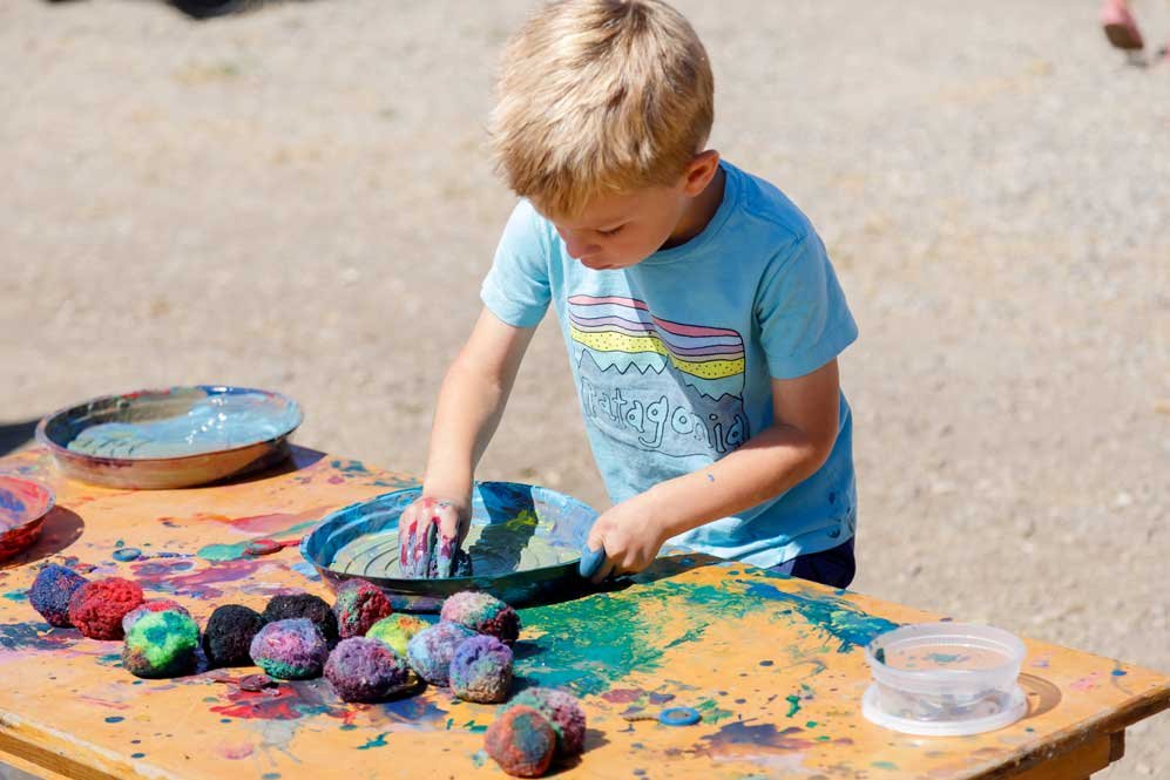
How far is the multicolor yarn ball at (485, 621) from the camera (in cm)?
229.0
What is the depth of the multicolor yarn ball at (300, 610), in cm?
231.5
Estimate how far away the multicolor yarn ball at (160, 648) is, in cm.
226.8
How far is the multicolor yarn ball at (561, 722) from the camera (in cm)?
214.3
